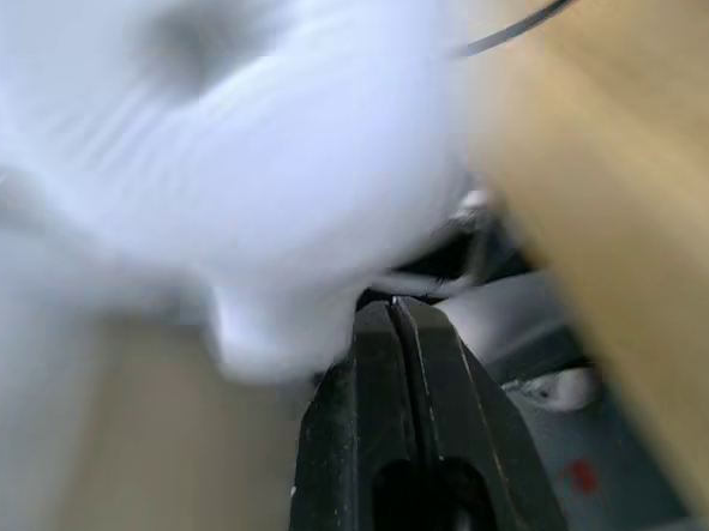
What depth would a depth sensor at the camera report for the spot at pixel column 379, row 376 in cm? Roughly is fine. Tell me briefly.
The depth is 7 cm.

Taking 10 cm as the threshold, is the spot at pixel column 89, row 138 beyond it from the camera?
no

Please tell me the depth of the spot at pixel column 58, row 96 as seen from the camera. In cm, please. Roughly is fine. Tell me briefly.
Looks like 7 cm.

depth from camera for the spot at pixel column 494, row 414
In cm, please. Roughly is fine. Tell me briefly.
Roughly 6 cm.

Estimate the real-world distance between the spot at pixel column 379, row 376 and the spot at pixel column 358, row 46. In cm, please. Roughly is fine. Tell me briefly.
Estimated: 5 cm.

